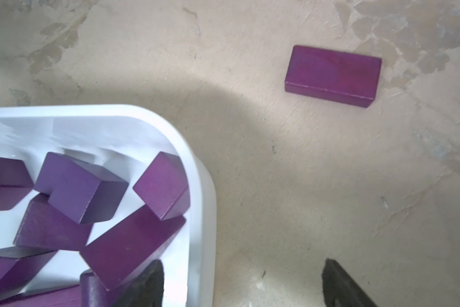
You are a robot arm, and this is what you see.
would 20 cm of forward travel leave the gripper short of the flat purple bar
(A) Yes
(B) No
B
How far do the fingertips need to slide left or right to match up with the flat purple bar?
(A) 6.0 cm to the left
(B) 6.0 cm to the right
B
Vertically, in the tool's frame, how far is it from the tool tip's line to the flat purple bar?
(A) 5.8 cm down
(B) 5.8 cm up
B
